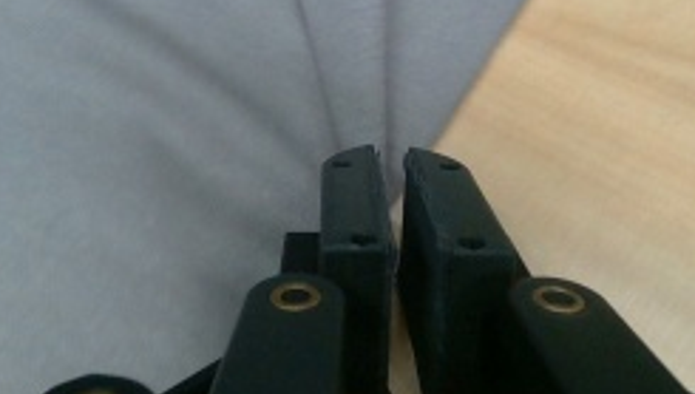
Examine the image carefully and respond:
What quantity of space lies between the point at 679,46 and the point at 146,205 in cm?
12.1

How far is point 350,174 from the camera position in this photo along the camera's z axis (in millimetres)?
92

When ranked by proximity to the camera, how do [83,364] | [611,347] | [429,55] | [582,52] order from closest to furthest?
[611,347] → [83,364] → [429,55] → [582,52]

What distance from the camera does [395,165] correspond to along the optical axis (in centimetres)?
10.0

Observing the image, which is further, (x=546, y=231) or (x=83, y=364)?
(x=546, y=231)

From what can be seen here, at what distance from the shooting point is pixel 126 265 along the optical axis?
9.3 centimetres

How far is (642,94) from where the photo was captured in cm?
13.4

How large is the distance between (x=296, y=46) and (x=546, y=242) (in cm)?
6.0

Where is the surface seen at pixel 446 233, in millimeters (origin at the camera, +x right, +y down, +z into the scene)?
(12, 5, 78)

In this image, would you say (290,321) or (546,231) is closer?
(290,321)

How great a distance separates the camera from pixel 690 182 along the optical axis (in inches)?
4.96

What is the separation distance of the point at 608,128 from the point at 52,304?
0.110 metres

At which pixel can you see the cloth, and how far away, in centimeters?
(12, 120), 10.4 centimeters

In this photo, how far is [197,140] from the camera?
0.332 feet

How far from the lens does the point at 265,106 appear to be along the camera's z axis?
0.345 ft

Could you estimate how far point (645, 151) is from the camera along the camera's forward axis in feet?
0.419

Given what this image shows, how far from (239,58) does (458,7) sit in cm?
4.6

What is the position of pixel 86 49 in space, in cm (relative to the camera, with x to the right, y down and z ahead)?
(-4.9, -2.8, 11.3)
